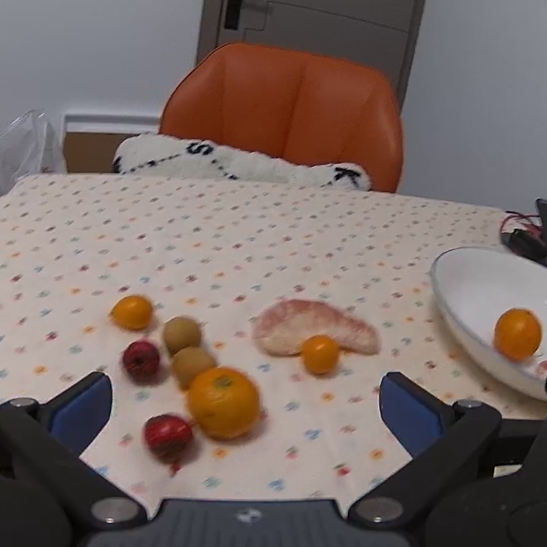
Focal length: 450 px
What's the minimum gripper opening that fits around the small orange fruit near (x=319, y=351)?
I'd estimate 2.4cm.

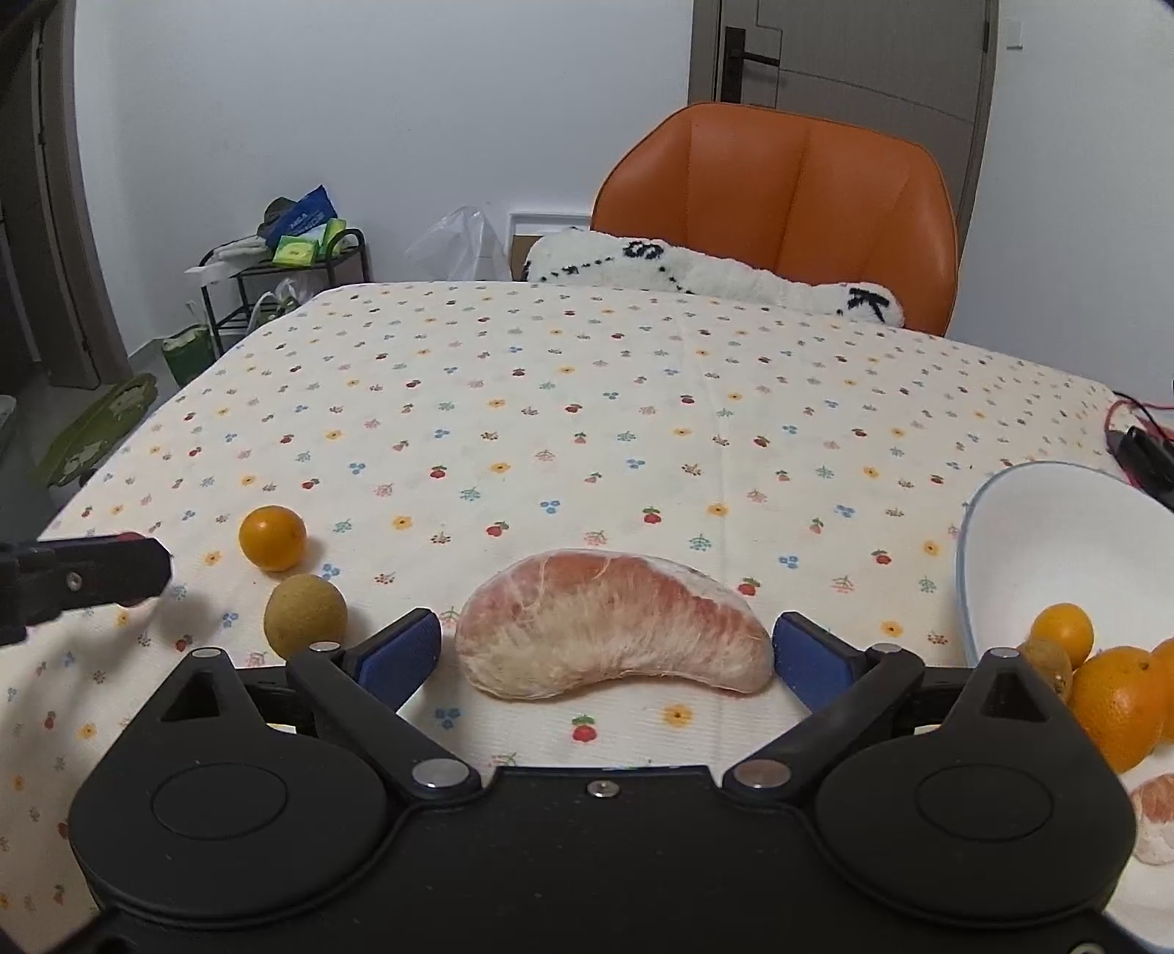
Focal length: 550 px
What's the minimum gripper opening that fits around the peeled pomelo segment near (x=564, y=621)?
I'd estimate 3.6cm.

